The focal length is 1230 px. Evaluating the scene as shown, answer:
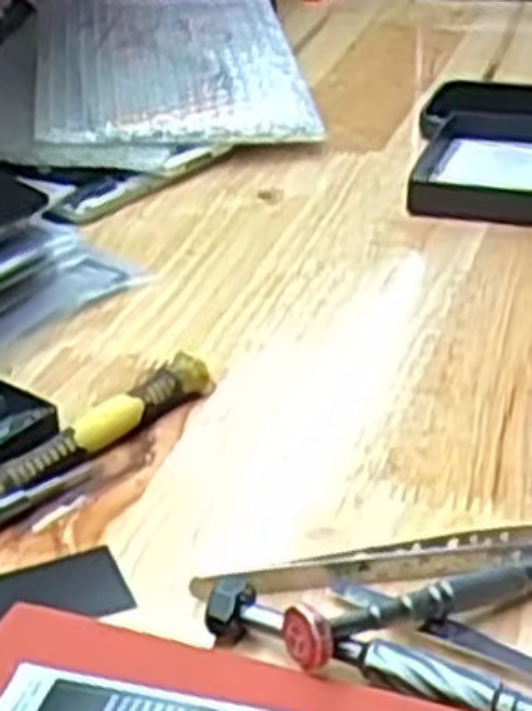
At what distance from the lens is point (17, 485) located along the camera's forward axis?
0.39 metres

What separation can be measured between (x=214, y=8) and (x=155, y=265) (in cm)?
30.4

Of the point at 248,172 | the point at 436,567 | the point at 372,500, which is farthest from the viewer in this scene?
the point at 248,172

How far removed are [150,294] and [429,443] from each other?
15.8 cm

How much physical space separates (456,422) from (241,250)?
17.0cm

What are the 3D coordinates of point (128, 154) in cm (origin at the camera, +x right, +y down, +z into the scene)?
(-7.0, -10.1, 62.9)

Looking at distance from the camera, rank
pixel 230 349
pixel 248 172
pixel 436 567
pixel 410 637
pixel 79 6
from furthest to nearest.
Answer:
pixel 79 6 → pixel 248 172 → pixel 230 349 → pixel 436 567 → pixel 410 637

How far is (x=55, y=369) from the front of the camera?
47.2cm

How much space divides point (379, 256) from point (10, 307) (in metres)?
0.17

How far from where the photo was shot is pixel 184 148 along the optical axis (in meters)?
0.64

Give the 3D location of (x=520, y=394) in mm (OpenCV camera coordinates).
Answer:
(90, 14, 445)

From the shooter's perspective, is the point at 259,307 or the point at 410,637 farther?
the point at 259,307

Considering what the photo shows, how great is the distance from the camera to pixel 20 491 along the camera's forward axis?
1.258ft

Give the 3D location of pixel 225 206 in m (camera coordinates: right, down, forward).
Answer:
(-0.021, -0.072, 0.612)

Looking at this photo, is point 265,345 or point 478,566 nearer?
point 478,566

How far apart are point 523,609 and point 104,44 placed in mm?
502

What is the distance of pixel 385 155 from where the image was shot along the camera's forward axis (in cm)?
66.6

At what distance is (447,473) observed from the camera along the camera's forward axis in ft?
1.32

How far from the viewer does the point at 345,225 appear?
1.914 ft

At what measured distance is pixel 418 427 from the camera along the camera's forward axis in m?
0.43

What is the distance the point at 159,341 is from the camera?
489 mm

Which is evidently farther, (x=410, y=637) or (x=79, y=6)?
(x=79, y=6)
